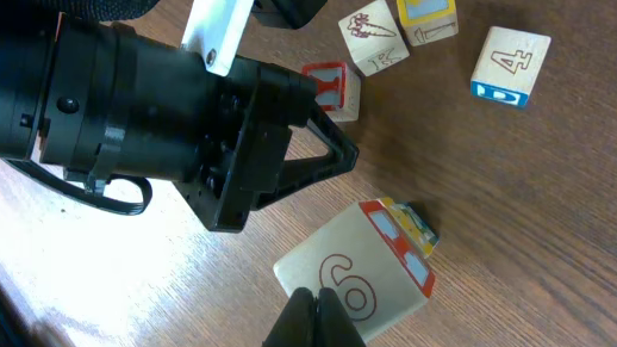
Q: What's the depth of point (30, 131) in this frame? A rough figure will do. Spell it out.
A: Thirteen centimetres.
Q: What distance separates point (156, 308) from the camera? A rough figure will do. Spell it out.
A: Thirty-one centimetres.
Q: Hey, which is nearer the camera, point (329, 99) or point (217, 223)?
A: Point (217, 223).
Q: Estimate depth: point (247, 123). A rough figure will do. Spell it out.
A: Fourteen centimetres.
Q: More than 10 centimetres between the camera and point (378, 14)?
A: Yes.
